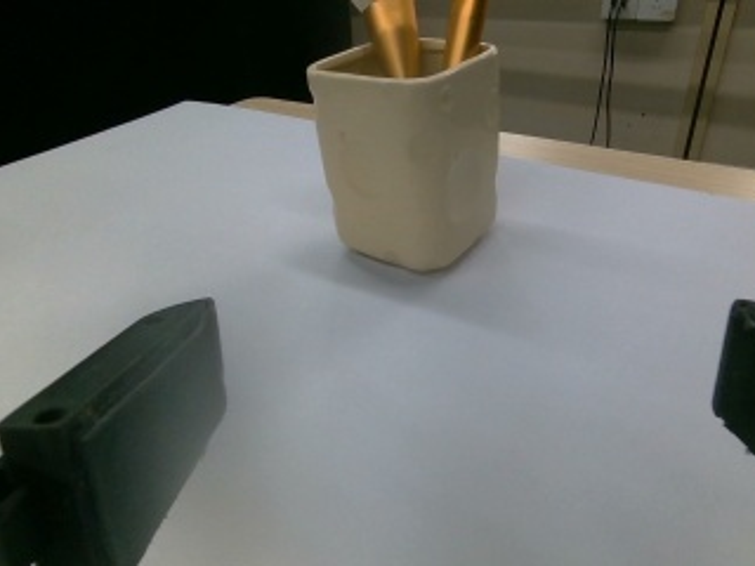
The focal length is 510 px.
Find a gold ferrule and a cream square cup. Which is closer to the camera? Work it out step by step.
Gold ferrule: at (392, 27), depth ≈ 27.7 cm
Cream square cup: at (406, 128), depth ≈ 23.6 cm
Compare the depths: 23.6 < 27.7
Closer: cream square cup
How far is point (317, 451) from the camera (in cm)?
20.1
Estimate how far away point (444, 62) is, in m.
0.272
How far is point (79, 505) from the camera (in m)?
0.057
